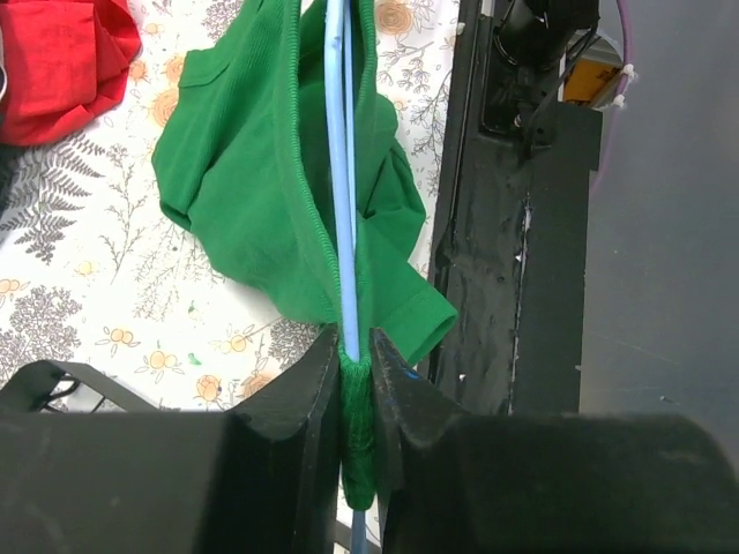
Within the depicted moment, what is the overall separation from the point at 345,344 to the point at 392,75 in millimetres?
368

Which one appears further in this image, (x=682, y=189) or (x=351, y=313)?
(x=682, y=189)

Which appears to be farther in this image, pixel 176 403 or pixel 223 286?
pixel 223 286

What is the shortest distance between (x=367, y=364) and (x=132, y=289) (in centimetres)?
29.9

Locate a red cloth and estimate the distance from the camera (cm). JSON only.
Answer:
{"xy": [58, 58], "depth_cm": 34.2}

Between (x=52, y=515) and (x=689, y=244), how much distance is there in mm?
493

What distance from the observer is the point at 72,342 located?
0.337 m

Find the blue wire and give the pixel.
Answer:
(338, 173)

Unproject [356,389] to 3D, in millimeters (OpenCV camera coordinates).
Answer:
(-1, 26, 109)

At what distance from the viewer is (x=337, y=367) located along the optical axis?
0.361ft

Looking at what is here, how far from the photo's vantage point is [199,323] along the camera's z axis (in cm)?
34.9

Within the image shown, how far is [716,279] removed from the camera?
1.302 ft

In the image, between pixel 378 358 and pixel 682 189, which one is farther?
pixel 682 189

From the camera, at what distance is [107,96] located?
0.379m

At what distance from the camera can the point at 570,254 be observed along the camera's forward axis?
389 millimetres

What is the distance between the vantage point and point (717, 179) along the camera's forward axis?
422 millimetres

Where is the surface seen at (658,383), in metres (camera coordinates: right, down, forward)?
(0.246, 0.085, 0.369)

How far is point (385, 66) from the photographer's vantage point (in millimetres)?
418

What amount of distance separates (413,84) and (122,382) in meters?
0.352
